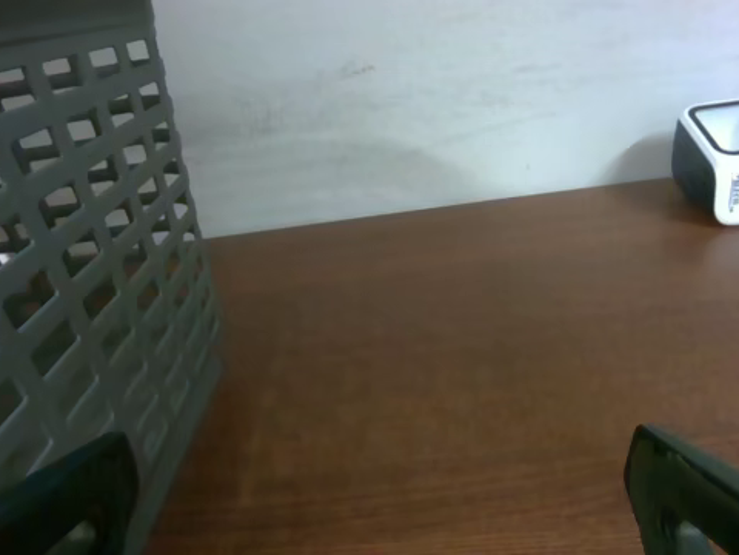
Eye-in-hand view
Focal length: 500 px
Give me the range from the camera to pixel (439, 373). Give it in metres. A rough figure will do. Pixel (439, 373) sits about 0.36 metres away.
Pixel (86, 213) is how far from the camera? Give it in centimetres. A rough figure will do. Estimated at 22 centimetres.
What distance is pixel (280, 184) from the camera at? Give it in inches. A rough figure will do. It's 25 inches away.
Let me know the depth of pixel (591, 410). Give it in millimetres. 310 millimetres from the camera.
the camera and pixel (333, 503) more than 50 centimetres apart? No.
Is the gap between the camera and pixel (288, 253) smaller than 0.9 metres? Yes.
